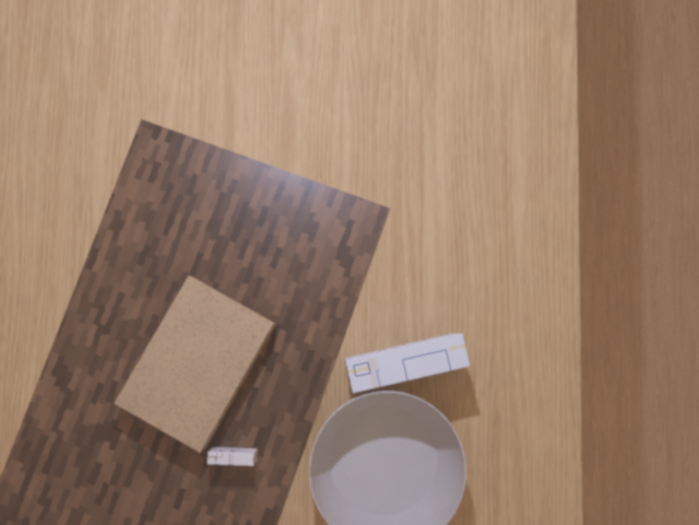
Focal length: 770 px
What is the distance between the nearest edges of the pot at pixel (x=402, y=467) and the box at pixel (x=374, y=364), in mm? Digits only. 5
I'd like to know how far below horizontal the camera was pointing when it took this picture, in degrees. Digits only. 85
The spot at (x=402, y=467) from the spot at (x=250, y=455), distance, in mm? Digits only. 201
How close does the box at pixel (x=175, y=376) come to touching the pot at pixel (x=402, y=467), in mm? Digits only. 119
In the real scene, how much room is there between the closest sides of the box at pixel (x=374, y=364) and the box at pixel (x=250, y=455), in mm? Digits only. 148
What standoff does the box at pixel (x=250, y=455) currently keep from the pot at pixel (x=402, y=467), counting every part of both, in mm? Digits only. 76
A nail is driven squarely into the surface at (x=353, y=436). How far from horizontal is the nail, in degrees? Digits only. 90
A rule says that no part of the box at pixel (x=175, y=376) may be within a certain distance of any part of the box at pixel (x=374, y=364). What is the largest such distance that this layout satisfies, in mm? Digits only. 103
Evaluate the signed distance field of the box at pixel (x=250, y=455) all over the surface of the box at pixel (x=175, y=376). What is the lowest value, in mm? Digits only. 8
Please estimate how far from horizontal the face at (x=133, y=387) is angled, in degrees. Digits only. 0
